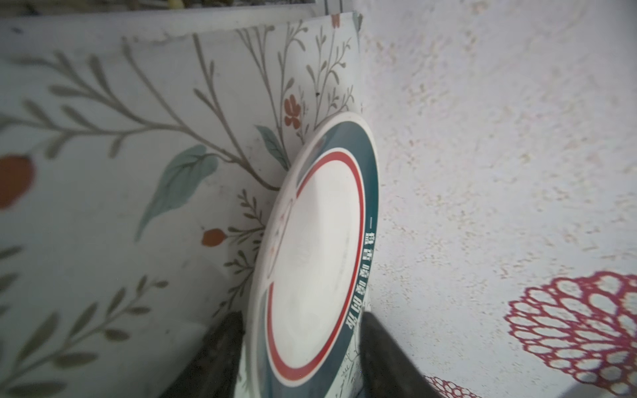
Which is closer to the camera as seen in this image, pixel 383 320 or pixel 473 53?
pixel 473 53

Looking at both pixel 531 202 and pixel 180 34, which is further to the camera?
pixel 531 202

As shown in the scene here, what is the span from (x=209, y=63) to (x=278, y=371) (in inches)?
5.48

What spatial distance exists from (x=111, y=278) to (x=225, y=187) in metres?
0.041

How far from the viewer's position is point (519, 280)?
10.40 inches

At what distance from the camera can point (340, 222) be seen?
0.174 meters

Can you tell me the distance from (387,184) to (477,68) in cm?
13.5

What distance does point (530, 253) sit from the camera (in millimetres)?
241

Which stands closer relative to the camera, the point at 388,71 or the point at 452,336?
the point at 388,71

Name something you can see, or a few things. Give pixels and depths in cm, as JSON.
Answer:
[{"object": "loose plate", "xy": [320, 241], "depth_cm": 15.0}]

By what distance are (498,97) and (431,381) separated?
570 mm

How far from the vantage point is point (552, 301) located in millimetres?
259

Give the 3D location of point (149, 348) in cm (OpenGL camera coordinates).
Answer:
(-4.7, -4.5, -7.0)

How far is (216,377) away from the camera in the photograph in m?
0.066

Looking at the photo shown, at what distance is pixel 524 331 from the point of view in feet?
0.983

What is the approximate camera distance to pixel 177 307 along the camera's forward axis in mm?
76

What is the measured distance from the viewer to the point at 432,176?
0.249 meters

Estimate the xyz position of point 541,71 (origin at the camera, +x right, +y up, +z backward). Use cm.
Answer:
(18.3, 8.9, -16.7)
